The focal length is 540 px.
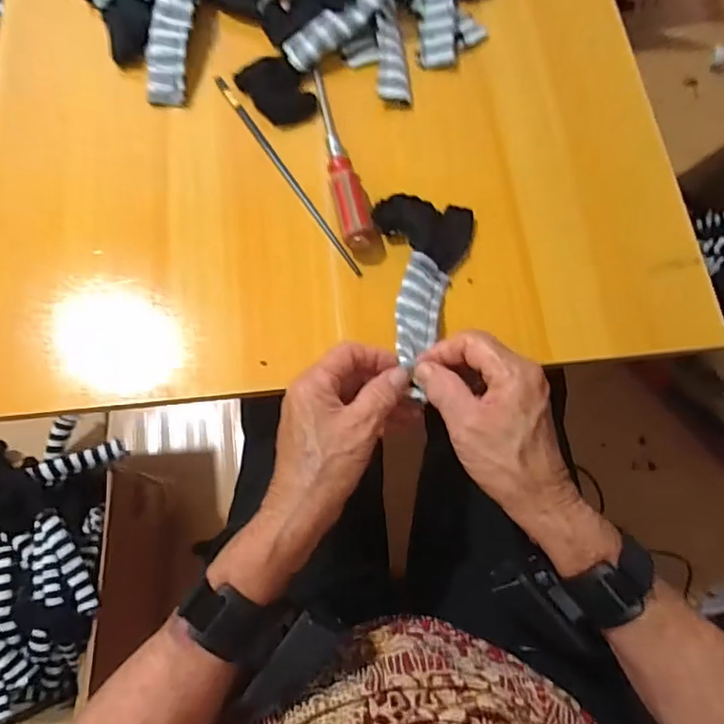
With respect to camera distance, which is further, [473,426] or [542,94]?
[542,94]

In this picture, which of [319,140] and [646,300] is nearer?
[646,300]

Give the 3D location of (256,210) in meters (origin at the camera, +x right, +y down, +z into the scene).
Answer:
(-0.091, -0.129, 0.463)

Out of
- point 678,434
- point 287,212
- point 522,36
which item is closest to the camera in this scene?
point 287,212

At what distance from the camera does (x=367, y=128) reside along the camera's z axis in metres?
0.49

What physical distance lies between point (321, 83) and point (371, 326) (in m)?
0.24

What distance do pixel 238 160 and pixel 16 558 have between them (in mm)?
494

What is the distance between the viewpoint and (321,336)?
42.7 centimetres

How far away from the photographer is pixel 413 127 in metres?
0.49

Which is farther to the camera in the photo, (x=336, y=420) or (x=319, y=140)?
(x=319, y=140)

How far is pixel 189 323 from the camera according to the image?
0.43 meters

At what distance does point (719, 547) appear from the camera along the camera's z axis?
0.88 meters

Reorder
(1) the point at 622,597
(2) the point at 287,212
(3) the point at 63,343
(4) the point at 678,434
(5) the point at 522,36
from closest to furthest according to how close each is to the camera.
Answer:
1. (1) the point at 622,597
2. (3) the point at 63,343
3. (2) the point at 287,212
4. (5) the point at 522,36
5. (4) the point at 678,434

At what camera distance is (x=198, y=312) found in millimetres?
430

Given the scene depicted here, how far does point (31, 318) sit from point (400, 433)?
32.4cm

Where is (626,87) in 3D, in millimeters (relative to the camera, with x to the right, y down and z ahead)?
(235, -244, 495)

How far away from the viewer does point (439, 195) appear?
47.6cm

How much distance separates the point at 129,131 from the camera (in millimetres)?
488

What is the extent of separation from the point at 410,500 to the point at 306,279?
226 mm

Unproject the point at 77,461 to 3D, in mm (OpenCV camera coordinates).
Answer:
(-327, 114, 609)

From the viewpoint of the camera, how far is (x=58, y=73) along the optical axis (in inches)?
19.98

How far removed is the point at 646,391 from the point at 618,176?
1.736ft

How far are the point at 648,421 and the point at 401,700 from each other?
29.07 inches
